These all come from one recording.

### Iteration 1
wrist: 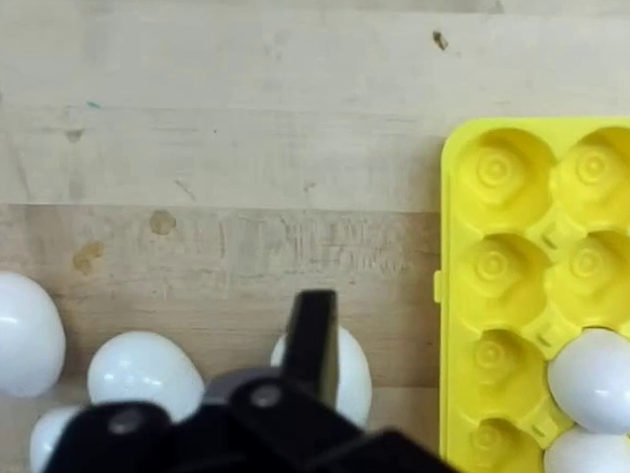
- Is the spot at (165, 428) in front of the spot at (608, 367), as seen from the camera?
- Yes.
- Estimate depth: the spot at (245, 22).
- 35.5cm.
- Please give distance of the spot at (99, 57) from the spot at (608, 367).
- 26.5cm.

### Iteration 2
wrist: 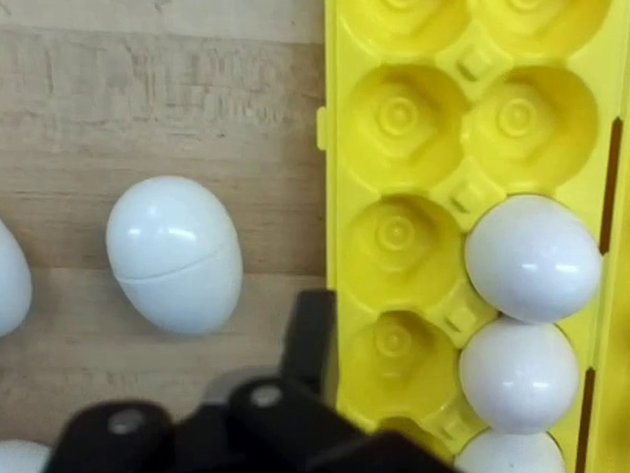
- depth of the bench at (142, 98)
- 30.7cm.
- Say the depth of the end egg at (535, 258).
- 26.8cm.
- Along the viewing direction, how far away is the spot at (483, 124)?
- 30.2cm.

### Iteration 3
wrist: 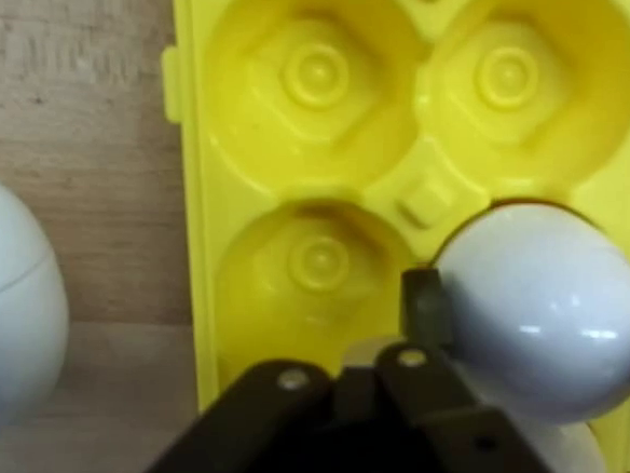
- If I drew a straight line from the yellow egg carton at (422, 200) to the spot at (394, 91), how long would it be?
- 3.2cm.
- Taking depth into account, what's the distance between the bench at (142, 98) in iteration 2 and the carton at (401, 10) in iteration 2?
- 10.2cm.
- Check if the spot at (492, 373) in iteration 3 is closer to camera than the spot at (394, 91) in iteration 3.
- Yes.
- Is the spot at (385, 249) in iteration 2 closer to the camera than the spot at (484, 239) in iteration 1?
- Yes.
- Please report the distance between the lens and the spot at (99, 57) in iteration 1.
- 36.4cm.
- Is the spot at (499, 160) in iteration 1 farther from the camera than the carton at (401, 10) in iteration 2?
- Yes.
